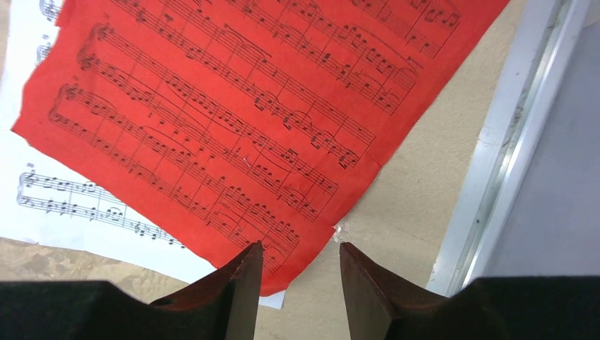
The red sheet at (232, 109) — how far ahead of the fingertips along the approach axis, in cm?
Approx. 8.1 cm.
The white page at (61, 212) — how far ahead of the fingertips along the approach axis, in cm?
Approx. 5.8 cm.
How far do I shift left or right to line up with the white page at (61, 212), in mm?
About 169 mm left.
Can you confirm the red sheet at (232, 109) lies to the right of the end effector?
no
